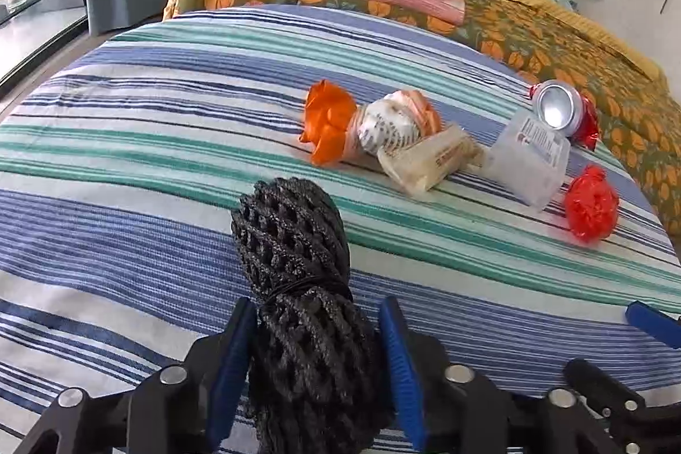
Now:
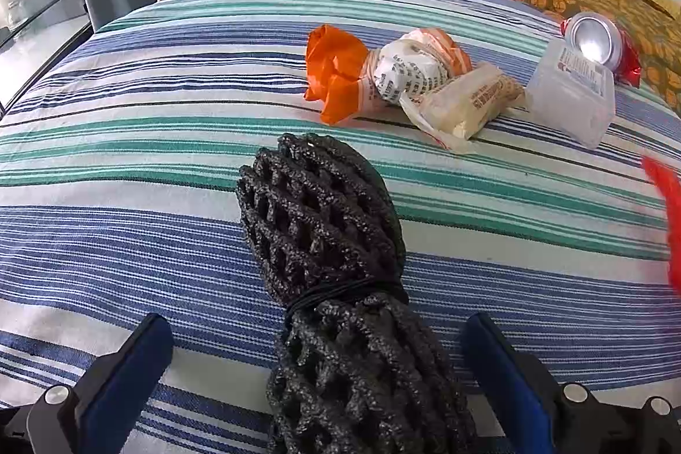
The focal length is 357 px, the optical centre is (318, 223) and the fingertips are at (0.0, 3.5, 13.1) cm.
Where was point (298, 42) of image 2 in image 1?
[296, 84]
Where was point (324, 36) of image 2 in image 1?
[322, 91]
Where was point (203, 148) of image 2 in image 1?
[211, 171]
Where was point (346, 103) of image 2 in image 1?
[333, 149]
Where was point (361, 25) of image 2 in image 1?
[352, 76]
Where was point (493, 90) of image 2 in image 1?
[454, 150]
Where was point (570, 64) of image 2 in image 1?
[531, 135]
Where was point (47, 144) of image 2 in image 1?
[65, 143]
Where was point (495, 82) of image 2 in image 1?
[457, 144]
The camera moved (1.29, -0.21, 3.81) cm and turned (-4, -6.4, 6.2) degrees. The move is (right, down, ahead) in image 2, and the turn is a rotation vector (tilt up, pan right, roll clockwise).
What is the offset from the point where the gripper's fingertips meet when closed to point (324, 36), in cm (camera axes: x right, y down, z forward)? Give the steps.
Same point in image 1: (322, 91)
Lens distortion: noticeable, but triangulation still works here
Without the rotation = (322, 91) rotated by (4, 6.4, -6.2) degrees = (347, 59)
Disparity in x = 347 - 324 = 23 px
Pixels from centre = 347 - 318 = 29 px
Depth = (focal length * move right - pixels from centre * move ahead) / disparity = (357 * 1.29 - 29 * 3.81) / 23 = (460.53 - 110.49) / 23 = 350.04 / 23 = 15.2 cm
Right of the camera ≈ 0.3 cm
Down from the camera ≈ -8.7 cm
Offset = (right, down, depth) - fingertips = (0.3, -8.7, 15.2) - (0.0, 3.5, 13.1) = (0.3, -12.2, 2.1) cm
Between the fingers? no
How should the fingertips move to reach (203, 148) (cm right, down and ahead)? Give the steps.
Same point in image 1: (211, 171)
Lens distortion: small
Without the rotation = (211, 171) rotated by (4, 6.4, -6.2) degrees = (246, 157)
Disparity in x = 246 - 203 = 43 px
Pixels from centre = 246 - 318 = -72 px
Depth = (focal length * move right - pixels from centre * move ahead) / disparity = (357 * 1.29 - (-72) * 3.81) / 43 = (460.53 - (-274.32)) / 43 = 734.85 / 43 = 17.1 cm
Right of the camera ≈ -5.8 cm
Down from the camera ≈ -3.7 cm
Offset = (right, down, depth) - fingertips = (-5.8, -3.7, 17.1) - (0.0, 3.5, 13.1) = (-5.8, -7.2, 4.0) cm
Between the fingers? no
